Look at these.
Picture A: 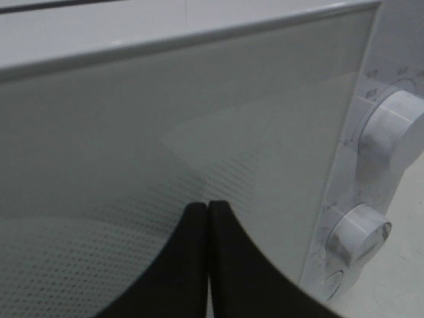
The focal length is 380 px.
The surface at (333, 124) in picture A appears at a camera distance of 146 mm.
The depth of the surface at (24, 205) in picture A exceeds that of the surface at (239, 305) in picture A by 20 mm.
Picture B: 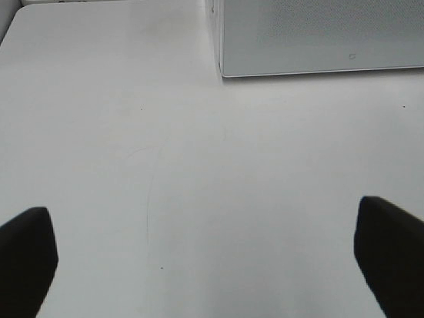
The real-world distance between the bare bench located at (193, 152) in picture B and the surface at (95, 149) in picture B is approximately 123 mm.
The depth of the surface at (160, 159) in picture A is 105 mm.
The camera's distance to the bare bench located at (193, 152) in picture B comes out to 468 mm.
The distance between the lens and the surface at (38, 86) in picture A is 77 mm.
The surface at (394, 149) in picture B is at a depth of 462 mm.
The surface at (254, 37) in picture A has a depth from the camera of 102 mm.
